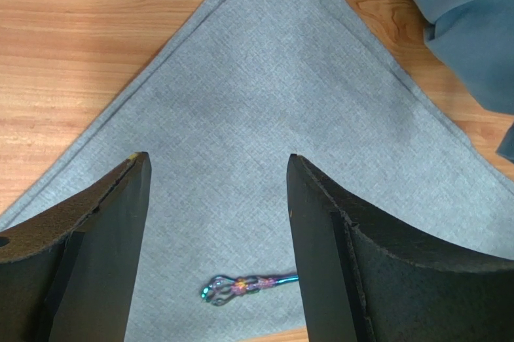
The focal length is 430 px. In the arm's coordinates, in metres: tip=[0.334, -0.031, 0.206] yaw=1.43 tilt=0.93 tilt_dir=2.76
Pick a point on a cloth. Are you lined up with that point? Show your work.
Cloth: at (274, 81)
Spot straight below the gripper: (146, 138)
Offset right in the image ≈ 0.108 m
Offset up in the image ≈ 0.048 m
Image right, in the arm's axes = (cos(yaw), sin(yaw)) = (cos(1.43), sin(1.43)) = (0.140, 0.990)
Image up, in the arm's axes = (-sin(yaw), cos(yaw)) = (-0.990, 0.140)
Move = offset right × image right + offset up × image up = 0.108 × (0.140, 0.990) + 0.048 × (-0.990, 0.140) = (-0.032, 0.114) m
Target = tip + move = (0.334, -0.031) + (-0.032, 0.114) = (0.302, 0.083) m
Distance to move = √((-0.032)² + 0.114²) = 0.118 m
Lined up (within 0.02 m)? 0.118 ≥ 0.02, so no
